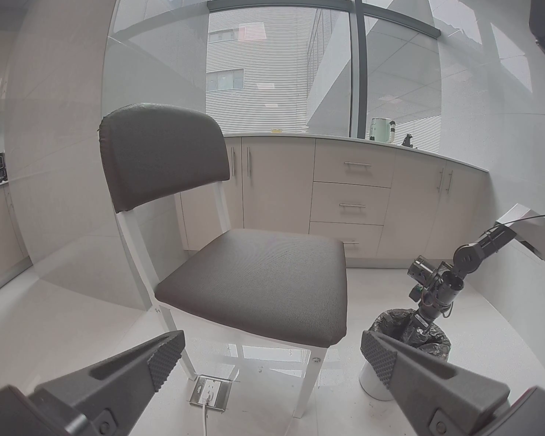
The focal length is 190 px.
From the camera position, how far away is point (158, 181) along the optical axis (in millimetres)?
333

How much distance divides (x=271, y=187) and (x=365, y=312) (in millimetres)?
805

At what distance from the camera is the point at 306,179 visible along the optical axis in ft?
3.253

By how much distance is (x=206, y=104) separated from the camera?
4.485ft

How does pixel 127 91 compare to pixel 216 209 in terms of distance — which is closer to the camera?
pixel 127 91

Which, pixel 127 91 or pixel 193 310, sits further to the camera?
pixel 127 91

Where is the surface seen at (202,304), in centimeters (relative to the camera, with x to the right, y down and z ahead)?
(-12.2, 14.8, 29.6)

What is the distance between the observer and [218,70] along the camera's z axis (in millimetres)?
1290

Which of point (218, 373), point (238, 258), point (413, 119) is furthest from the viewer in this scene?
point (413, 119)

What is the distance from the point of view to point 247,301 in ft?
0.984

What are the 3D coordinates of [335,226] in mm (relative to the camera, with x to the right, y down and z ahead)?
(361, 45, 1061)

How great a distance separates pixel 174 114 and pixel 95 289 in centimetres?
100.2

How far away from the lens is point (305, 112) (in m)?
1.343

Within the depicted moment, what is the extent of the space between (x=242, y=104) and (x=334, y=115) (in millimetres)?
691

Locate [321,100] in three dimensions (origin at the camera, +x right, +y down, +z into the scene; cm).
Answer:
(35.3, -86.2, 127.6)

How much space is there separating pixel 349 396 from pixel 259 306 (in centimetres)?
52.7

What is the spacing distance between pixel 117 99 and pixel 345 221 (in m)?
1.200

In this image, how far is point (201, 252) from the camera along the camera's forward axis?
471 mm

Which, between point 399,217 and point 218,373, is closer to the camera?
point 218,373

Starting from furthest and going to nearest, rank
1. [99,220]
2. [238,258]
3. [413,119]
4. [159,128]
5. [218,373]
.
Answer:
[413,119] > [99,220] > [218,373] > [238,258] > [159,128]

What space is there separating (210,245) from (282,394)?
0.530 meters

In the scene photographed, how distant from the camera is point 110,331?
590 millimetres

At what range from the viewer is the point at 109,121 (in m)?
0.232
